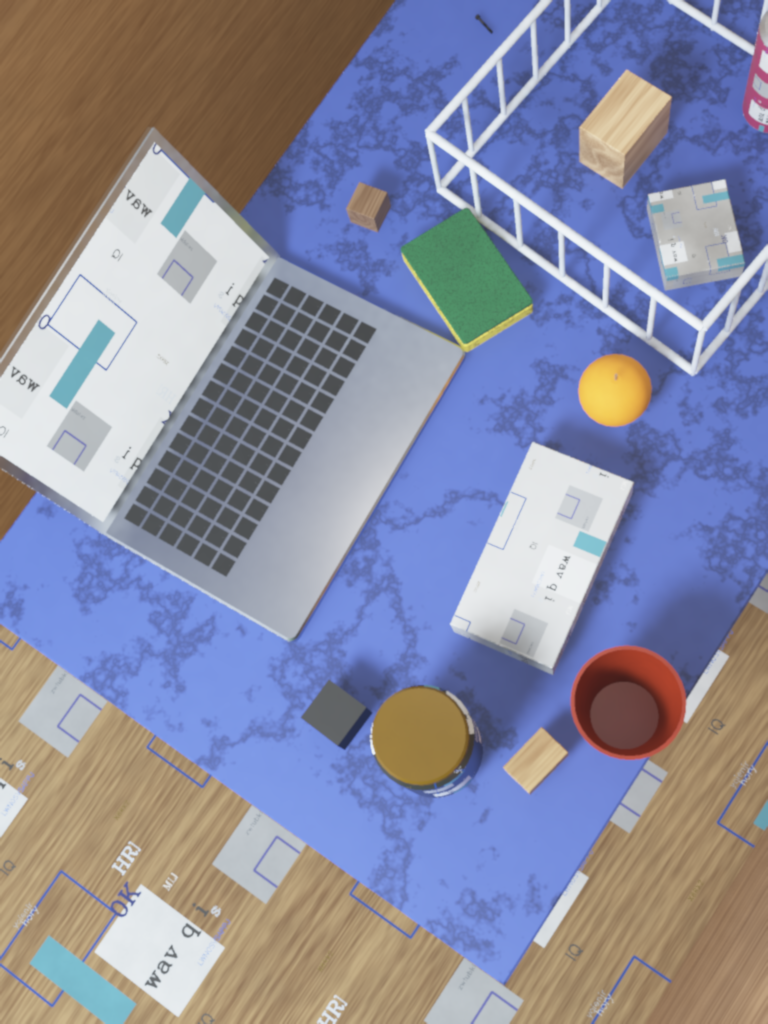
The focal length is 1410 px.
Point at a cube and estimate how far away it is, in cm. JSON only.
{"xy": [368, 207], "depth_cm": 129.6}
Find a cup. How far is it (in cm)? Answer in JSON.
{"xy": [628, 702], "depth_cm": 117.7}
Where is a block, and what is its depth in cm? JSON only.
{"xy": [536, 760], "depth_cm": 114.7}
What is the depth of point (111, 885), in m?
1.975
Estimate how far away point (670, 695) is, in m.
1.120
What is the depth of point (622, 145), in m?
1.241
